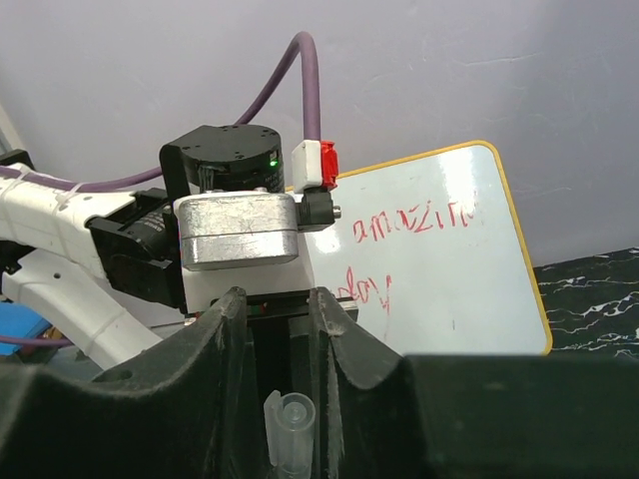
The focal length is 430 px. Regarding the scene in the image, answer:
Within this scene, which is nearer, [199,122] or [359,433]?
[359,433]

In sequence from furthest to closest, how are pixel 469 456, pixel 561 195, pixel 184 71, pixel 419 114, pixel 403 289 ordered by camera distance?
pixel 561 195 → pixel 419 114 → pixel 184 71 → pixel 403 289 → pixel 469 456

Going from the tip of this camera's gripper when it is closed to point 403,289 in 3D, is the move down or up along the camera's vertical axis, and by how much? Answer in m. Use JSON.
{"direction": "down", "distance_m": 0.044}

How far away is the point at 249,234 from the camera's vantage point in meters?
0.149

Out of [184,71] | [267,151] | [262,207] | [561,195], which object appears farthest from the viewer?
[561,195]

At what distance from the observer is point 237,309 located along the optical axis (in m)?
0.133

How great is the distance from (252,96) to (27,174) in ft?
1.038

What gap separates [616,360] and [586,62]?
0.706 metres

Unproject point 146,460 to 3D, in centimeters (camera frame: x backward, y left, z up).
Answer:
(-5.8, 2.4, -3.1)

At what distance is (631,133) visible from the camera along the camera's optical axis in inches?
25.68

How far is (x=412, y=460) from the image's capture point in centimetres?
4.5

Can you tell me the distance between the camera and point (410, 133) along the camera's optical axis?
2.078ft

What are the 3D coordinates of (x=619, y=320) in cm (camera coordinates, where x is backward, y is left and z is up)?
(-57.5, -38.9, -10.6)

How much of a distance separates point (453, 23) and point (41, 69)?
55.9 centimetres

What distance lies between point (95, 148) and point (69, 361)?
0.383m

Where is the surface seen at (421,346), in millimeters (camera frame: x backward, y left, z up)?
(-530, -123, -130)

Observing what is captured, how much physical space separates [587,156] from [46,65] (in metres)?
0.788

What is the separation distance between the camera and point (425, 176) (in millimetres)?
563

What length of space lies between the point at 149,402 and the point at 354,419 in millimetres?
29

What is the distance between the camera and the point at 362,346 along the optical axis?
90mm

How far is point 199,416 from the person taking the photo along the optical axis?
86mm

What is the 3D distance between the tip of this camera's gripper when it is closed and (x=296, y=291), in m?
0.049

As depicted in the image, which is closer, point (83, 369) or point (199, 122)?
point (199, 122)

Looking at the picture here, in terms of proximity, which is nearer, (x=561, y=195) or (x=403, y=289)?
(x=403, y=289)

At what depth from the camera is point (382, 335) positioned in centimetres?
54.1

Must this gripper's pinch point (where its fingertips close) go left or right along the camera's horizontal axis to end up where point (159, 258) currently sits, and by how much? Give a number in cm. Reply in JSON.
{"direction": "left", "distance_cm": 9.0}

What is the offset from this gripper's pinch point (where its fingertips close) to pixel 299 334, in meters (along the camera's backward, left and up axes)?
(-0.038, -0.006, -0.022)
